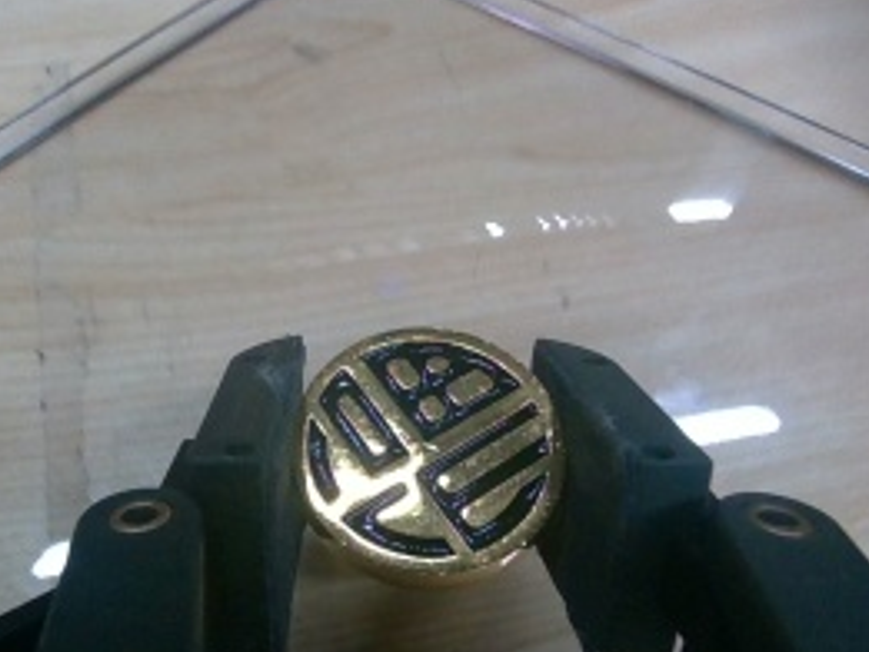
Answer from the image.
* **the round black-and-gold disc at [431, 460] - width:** 0.031m.
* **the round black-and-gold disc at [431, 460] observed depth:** 0.085m.
